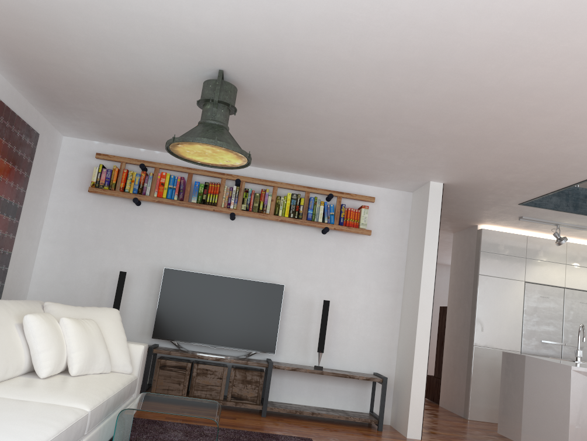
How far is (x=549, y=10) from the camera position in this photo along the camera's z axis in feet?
7.81

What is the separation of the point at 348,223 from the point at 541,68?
2893 mm

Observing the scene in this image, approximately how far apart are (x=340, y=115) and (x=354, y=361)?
9.06ft

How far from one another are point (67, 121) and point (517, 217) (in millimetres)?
5158

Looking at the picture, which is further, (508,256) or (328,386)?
(508,256)

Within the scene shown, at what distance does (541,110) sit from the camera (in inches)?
134

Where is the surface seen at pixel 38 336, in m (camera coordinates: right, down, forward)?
(-1.53, 0.69, 3.11)

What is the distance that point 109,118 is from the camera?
473cm

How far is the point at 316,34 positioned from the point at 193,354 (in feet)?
10.9

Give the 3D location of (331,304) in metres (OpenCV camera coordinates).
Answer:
(0.41, 0.90, 5.53)

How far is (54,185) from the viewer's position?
542cm

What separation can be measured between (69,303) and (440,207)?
3.89m

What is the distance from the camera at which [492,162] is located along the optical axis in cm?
450

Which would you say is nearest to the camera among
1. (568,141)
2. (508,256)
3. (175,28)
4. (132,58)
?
(175,28)

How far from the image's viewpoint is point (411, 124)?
3.91 meters

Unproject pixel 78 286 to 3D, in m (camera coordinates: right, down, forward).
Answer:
(-2.19, 0.68, 5.28)

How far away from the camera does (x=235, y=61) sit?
3292 millimetres

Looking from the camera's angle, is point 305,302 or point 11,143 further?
point 305,302

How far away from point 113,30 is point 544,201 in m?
4.74

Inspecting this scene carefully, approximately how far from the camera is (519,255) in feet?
22.6

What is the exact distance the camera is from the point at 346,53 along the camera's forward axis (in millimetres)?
3011

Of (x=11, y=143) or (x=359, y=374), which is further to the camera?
(x=359, y=374)

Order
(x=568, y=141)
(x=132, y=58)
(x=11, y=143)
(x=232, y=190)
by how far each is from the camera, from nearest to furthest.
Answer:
(x=132, y=58), (x=568, y=141), (x=11, y=143), (x=232, y=190)
